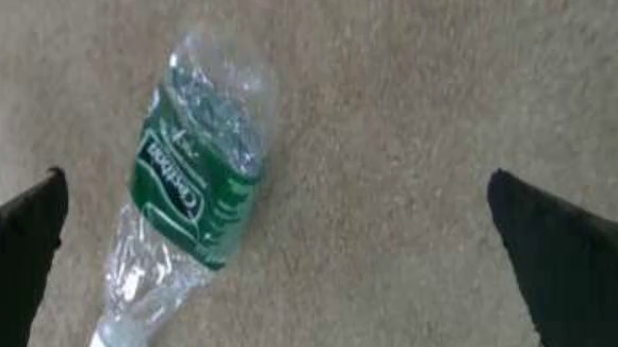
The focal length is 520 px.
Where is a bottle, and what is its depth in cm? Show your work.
Location: (207, 131)
Endpoints: (129, 197), (243, 228)
Span in pixels = √((243 − 129)² + (228 − 197)²) = 118 px
True span ≈ 6.5 cm
Distance from the camera = focal length × true span / span in pixels = 520 × 6.5 / 118 = 28.6 cm
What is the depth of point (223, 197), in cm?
26.8
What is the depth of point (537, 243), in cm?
10.5
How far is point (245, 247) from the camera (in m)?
0.28
